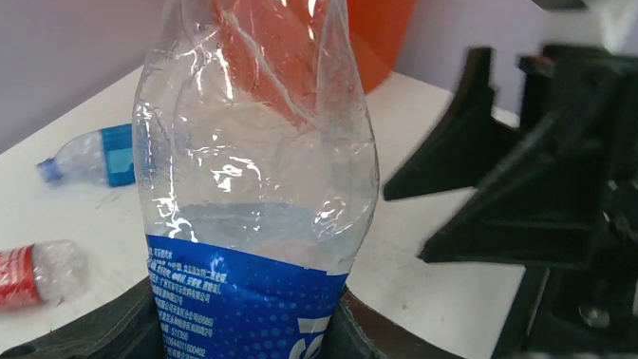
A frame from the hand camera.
Q: Lateral offset, tool tip to the label at pixel column 11, row 291? [inches] Digits only. Use signs: + is left.
A: 10.1
Q: How deep is the bottle at pixel column 31, row 275 relative to the fingertips, in the gripper's pointing direction? [inches] Digits only.
A: 6.0
Q: Looking down from my wrist, is the bottle at pixel column 31, row 275 off to my left? Reply YES or NO.
A: YES.
